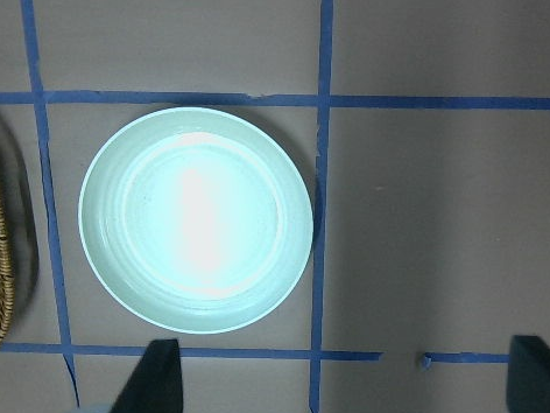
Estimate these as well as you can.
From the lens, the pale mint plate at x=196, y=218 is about 478 millimeters away.
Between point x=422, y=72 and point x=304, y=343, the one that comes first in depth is point x=422, y=72.
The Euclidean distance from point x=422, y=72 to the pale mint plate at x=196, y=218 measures 226 millimeters.
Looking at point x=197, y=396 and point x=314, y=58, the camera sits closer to point x=314, y=58.
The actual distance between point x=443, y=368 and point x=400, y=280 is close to 101 millimeters.
